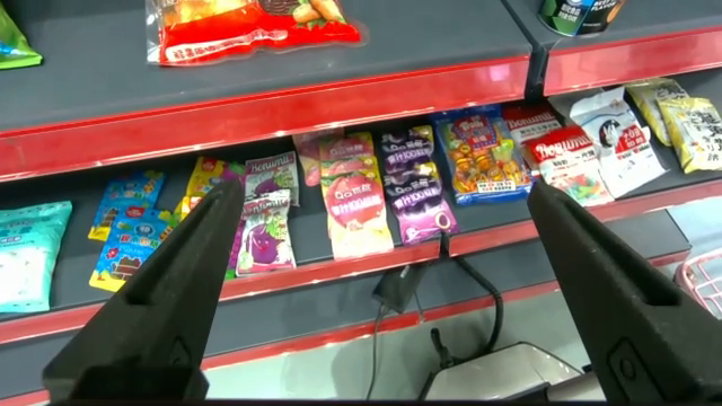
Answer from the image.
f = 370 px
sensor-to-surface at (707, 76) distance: 89 cm
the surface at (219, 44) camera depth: 33 cm
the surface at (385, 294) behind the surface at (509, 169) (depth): 28 cm
